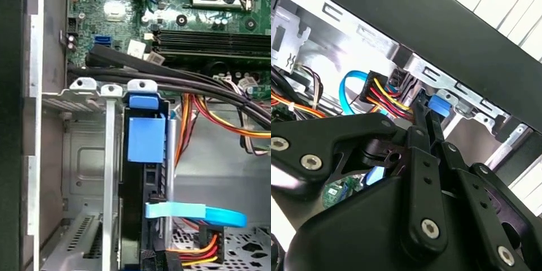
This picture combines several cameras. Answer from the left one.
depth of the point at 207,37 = 30.1 centimeters
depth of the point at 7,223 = 15.1 centimeters
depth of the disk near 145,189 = 17.3 centimeters
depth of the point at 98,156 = 32.2 centimeters
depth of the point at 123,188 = 17.2 centimeters
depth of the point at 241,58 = 27.8 centimeters
